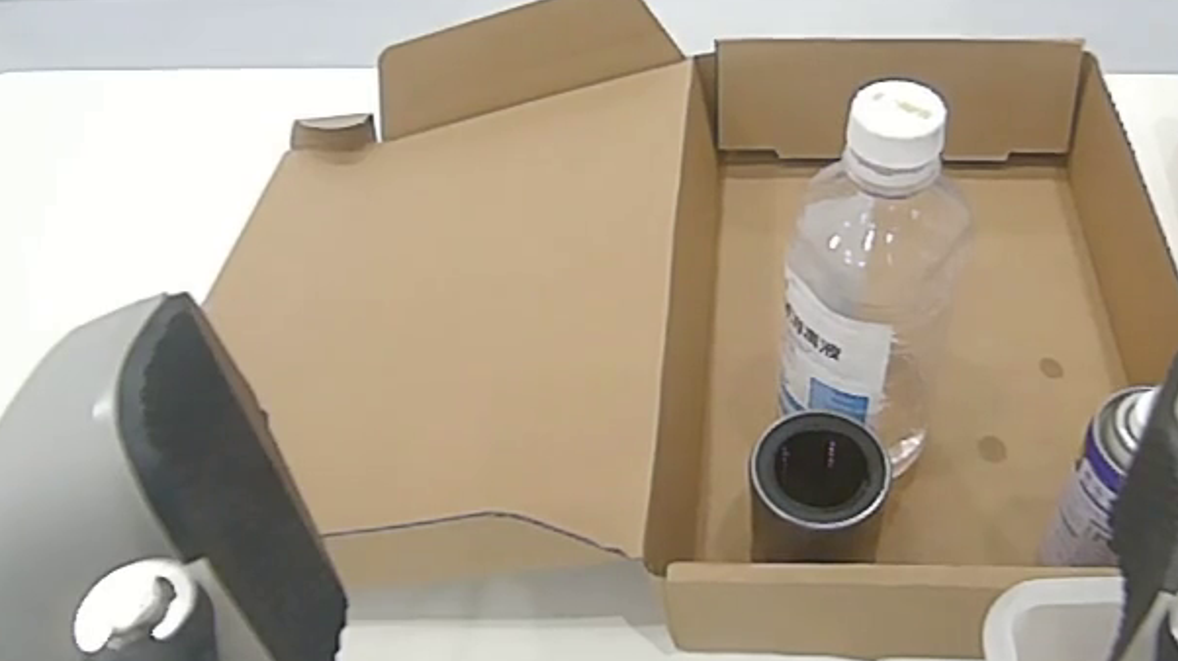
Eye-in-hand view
Q: How wide must the gripper open to fit around the black cylinder? Measure in centimetres.
A: 5.0
Q: What is the Euclidean distance between the black cylinder near x=816, y=489 and the spray can near x=1094, y=466? Measure in centimetres.
A: 9.7
Q: camera to the black cylinder distance pls
Measure in centimetres.
A: 35.1
